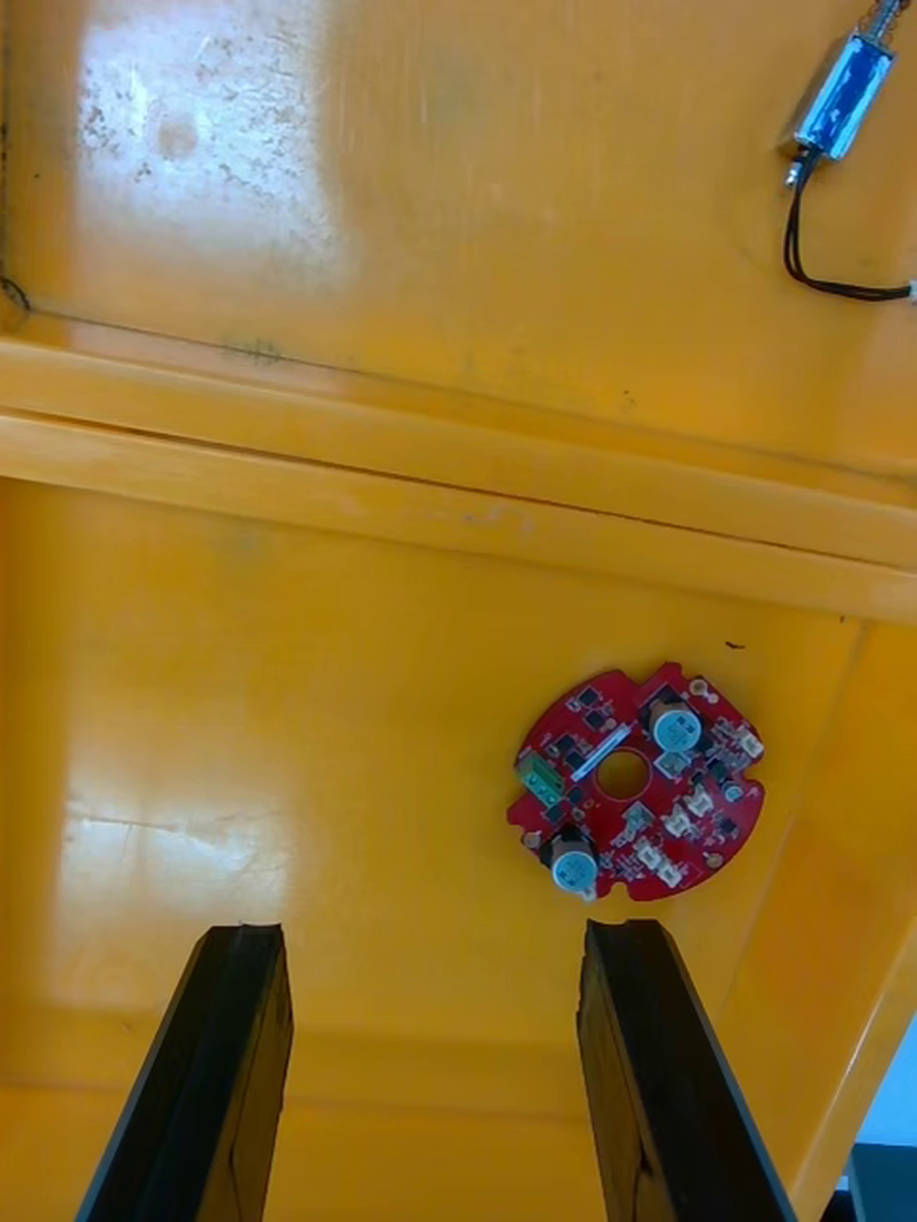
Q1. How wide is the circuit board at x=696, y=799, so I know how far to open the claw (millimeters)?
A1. 87 mm

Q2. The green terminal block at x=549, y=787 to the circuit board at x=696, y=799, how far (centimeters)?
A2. 5.7 cm

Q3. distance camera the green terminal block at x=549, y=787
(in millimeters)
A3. 262 mm

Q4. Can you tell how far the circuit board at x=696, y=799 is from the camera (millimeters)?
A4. 274 mm

